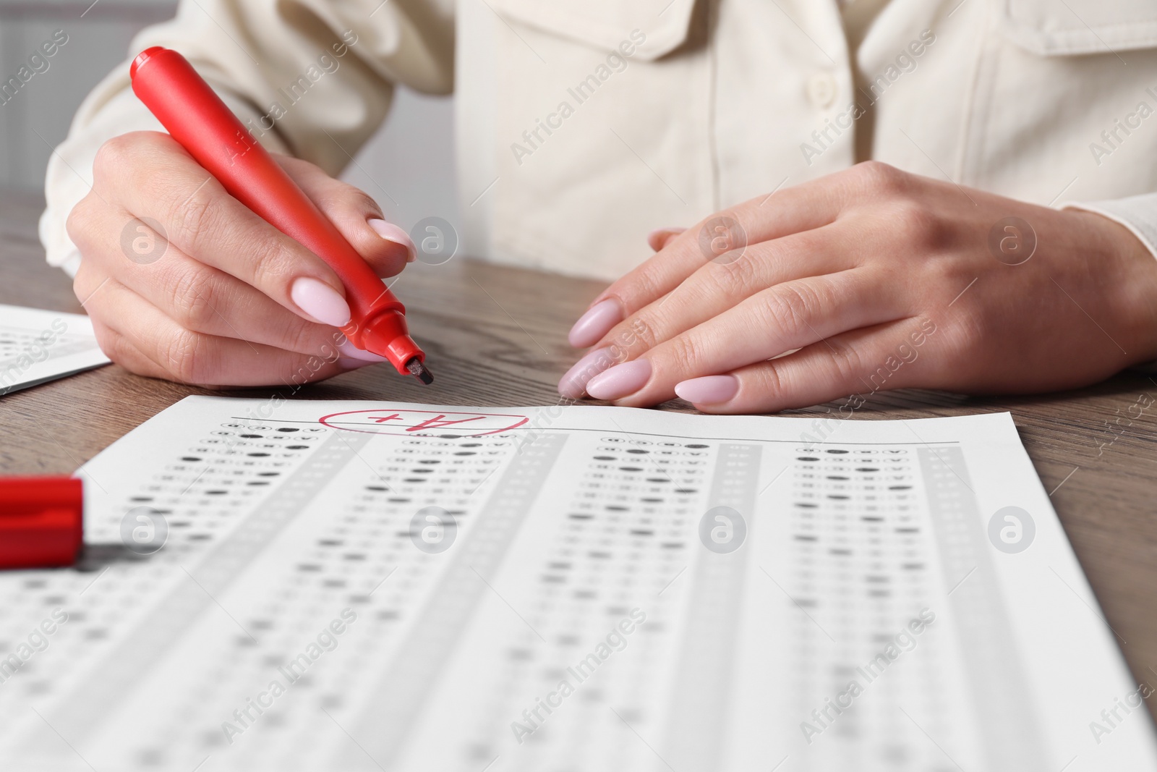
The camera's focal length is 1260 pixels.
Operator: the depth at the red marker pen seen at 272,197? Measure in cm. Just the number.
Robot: 32.9
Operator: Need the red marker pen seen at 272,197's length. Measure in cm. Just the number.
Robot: 11.5
